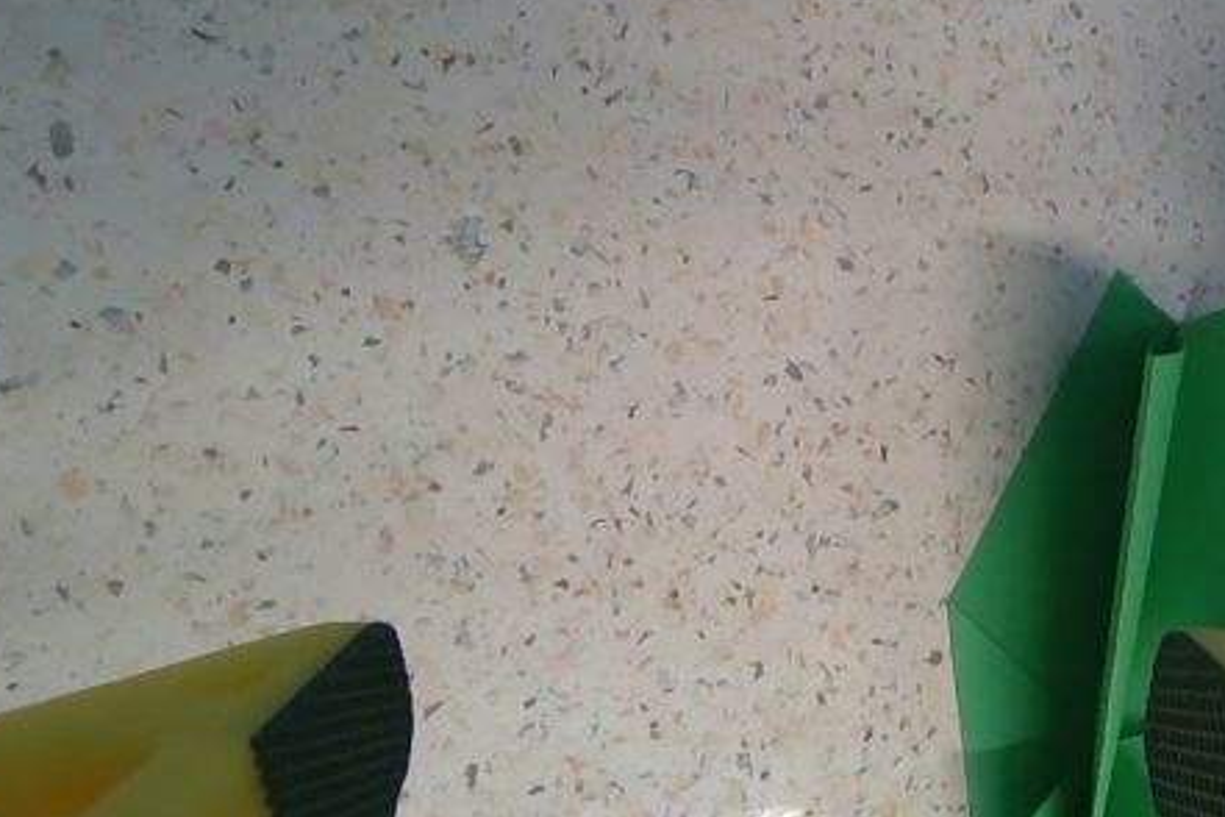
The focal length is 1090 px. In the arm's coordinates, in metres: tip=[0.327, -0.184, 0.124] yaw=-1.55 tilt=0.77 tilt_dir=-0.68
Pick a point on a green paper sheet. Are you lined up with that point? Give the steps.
Green paper sheet: pixel (1140, 523)
Spot straight below the gripper: (436, 530)
Gap right in the image ≈ 0.148 m
Gap up in the image ≈ -0.005 m
Image right, in the arm's axes = (cos(yaw), sin(yaw)) = (cos(-1.55), sin(-1.55)) = (0.021, -1.000)
Image up, in the arm's axes = (-sin(yaw), cos(yaw)) = (1.000, 0.021)
Move = gap right × image right + gap up × image up = 0.148 × (0.021, -1.000) + (-0.005) × (1.000, 0.021) = (-0.002, -0.148) m
Target = tip + move = (0.327, -0.184) + (-0.002, -0.148) = (0.325, -0.332) m
Distance to move = √((-0.002)² + (-0.148)²) = 0.148 m
Lined up (within 0.02 m)? 0.148 ≥ 0.02, so no
